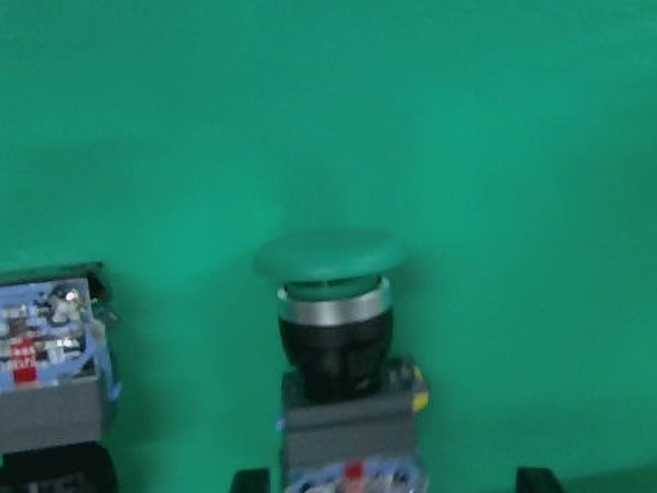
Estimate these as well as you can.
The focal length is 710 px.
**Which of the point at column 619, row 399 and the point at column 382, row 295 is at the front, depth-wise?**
the point at column 382, row 295

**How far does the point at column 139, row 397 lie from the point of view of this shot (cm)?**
roughly 19.7 cm

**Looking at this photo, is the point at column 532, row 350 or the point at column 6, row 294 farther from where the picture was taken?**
the point at column 532, row 350

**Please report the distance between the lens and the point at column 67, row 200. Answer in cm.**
roughly 18.7 cm

